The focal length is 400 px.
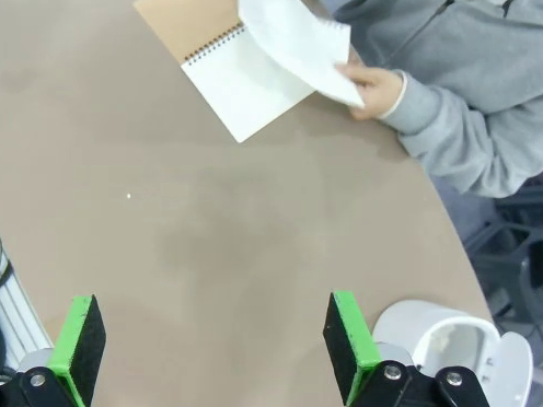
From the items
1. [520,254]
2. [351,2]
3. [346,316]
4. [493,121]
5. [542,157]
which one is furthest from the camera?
[520,254]

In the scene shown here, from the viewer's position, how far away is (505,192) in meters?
0.542

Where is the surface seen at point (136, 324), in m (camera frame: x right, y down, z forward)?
(-0.183, 0.165, 0.506)

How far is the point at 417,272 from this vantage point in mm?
549

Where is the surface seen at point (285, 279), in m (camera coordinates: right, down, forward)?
(0.019, 0.102, 0.530)

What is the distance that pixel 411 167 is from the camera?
559 mm

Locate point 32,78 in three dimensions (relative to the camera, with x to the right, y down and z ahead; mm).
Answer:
(-364, -195, 514)

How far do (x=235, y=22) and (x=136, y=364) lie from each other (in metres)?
0.514

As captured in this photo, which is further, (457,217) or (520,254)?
(457,217)

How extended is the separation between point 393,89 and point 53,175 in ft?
1.576

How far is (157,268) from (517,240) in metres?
1.305

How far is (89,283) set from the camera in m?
0.504

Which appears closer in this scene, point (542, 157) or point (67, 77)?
point (542, 157)

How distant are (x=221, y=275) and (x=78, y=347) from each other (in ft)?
1.384

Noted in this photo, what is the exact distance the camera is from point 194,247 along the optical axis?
52.1cm

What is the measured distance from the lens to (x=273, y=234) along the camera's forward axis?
0.532 m

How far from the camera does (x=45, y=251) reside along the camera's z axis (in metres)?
0.501

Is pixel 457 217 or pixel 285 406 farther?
pixel 457 217

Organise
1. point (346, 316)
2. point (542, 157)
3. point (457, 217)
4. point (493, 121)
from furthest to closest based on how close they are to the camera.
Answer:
point (457, 217) → point (493, 121) → point (542, 157) → point (346, 316)

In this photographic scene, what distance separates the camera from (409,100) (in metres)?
0.487

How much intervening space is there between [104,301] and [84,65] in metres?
0.346

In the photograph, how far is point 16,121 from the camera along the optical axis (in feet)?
1.667

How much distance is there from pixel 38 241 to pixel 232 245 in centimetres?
28.1
